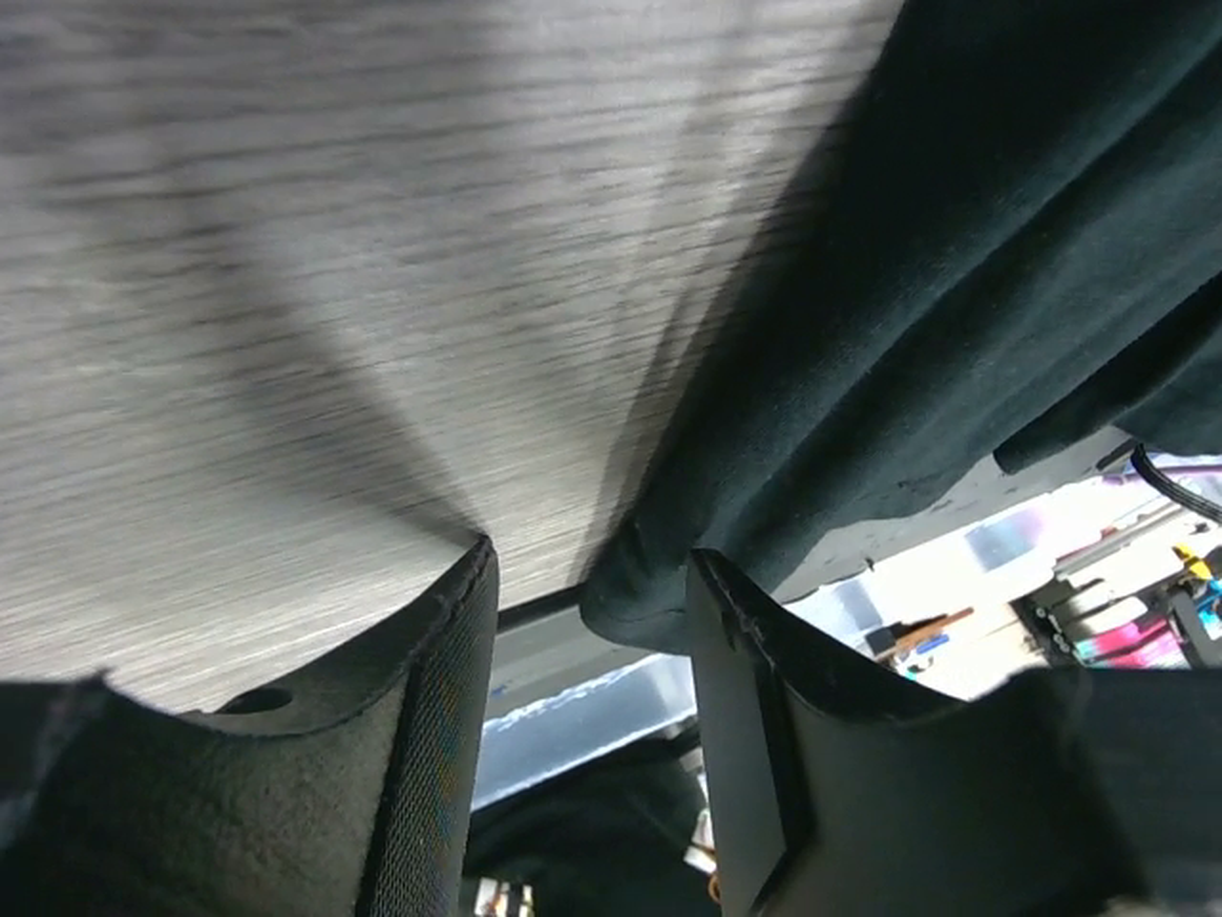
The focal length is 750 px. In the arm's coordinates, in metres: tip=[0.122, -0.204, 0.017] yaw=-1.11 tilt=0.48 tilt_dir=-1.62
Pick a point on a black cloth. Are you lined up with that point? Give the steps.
Black cloth: pixel (999, 287)
Where the gripper would land: (575, 512)
Offset right in the picture: about 0.058 m
Offset up in the picture: about 0.062 m
Picture right, in the arm's axes = (cos(yaw), sin(yaw)) = (cos(-1.11), sin(-1.11)) = (0.445, -0.896)
Picture up, in the arm's axes = (-sin(yaw), cos(yaw)) = (0.896, 0.445)
Move = offset right * picture right + offset up * picture up = 0.058 * (0.445, -0.896) + 0.062 * (0.896, 0.445) = (0.081, -0.024) m
New position = tip + move = (0.122, -0.204) + (0.081, -0.024) = (0.203, -0.228) m
Length of the move = sqrt(0.081^2 + (-0.024)^2) = 0.084 m
Lined up (within 0.02 m)? 0.084 >= 0.02, so no
